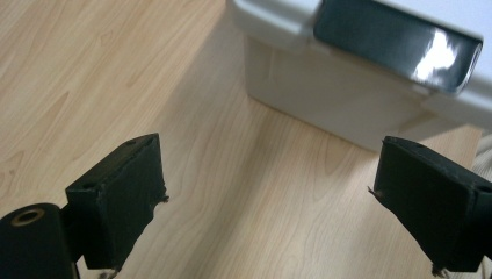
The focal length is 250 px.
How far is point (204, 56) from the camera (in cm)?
27.9
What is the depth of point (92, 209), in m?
0.06
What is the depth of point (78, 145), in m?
0.25
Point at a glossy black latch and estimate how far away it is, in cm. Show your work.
Location: (400, 40)
Edges: (317, 13), (472, 68)
Size in the image = √((472 - 317)² + (68 - 13)²) = 164 px
Physical size ≈ 6.8 cm
Distance from the camera = focal length × physical size / size in the image = 250 × 6.8 / 164 = 10.4 cm
